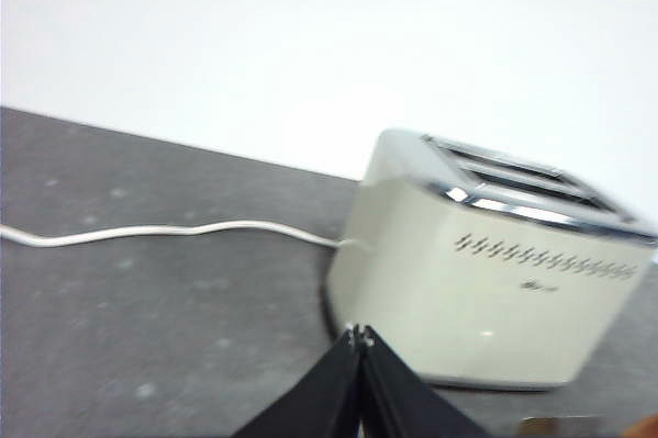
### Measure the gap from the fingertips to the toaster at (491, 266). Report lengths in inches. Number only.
10.0

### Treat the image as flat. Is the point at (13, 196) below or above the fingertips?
above

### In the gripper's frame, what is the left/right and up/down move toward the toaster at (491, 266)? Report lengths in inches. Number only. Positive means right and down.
(3.8, 2.9)

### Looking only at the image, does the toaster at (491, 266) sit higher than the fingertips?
yes

